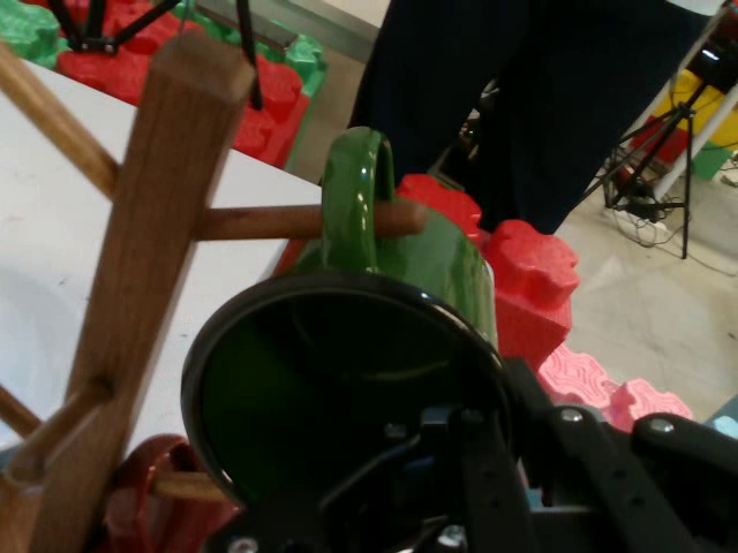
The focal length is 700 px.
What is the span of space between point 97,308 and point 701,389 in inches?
78.72

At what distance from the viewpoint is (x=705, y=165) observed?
3.172m

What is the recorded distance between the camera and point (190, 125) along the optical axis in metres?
0.170

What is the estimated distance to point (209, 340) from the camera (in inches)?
6.41

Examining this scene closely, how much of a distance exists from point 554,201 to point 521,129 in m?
0.124

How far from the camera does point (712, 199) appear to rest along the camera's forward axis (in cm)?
307.9

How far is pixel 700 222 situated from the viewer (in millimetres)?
2835

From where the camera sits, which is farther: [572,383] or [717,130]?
[717,130]

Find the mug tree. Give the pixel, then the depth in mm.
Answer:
(149, 232), 190 mm

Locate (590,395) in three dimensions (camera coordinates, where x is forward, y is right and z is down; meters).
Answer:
(1.048, 0.330, 0.179)

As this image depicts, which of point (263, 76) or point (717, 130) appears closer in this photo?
point (263, 76)

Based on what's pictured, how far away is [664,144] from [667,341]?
1082 millimetres

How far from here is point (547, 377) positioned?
3.404ft

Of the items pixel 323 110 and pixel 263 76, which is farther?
pixel 323 110

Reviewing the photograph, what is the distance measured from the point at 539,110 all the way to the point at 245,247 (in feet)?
1.818

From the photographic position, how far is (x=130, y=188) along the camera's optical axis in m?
0.183

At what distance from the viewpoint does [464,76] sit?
100.4 centimetres

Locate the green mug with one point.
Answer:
[346,403]

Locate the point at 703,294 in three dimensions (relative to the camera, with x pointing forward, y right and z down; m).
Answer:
(2.362, 1.121, 0.062)
